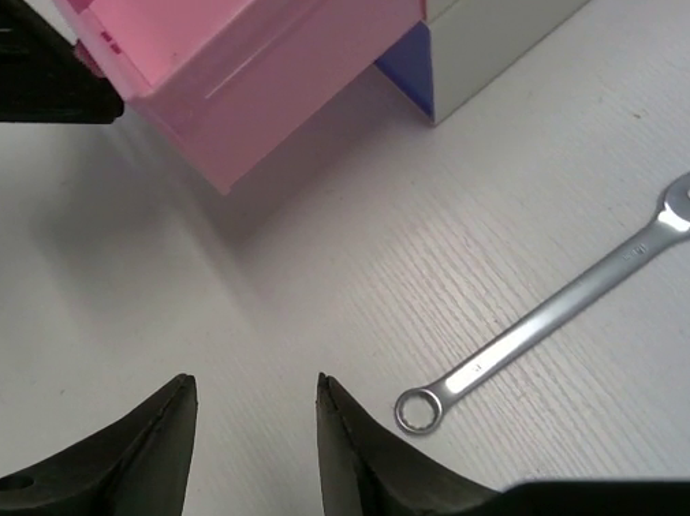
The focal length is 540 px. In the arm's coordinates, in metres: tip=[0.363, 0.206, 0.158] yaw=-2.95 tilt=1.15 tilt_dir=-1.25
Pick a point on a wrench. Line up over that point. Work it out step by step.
Wrench: at (679, 219)
Spot straight below the gripper: (339, 424)
Offset right in the image ≈ 0.166 m
Offset up in the image ≈ 0.092 m
Image right, in the arm's axes = (cos(yaw), sin(yaw)) = (cos(-2.95), sin(-2.95)) = (-0.982, -0.190)
Image up, in the arm's axes = (-sin(yaw), cos(yaw)) = (0.190, -0.982)
Move = offset right · image right + offset up · image up = 0.166 · (-0.982, -0.190) + 0.092 · (0.190, -0.982) = (-0.146, -0.122) m
New position = tip + move = (0.363, 0.206) + (-0.146, -0.122) = (0.217, 0.084) m
Length of the move = √((-0.146)² + (-0.122)²) = 0.190 m
Lined up before moving (within 0.02 m)? 0.190 ≥ 0.02, so no
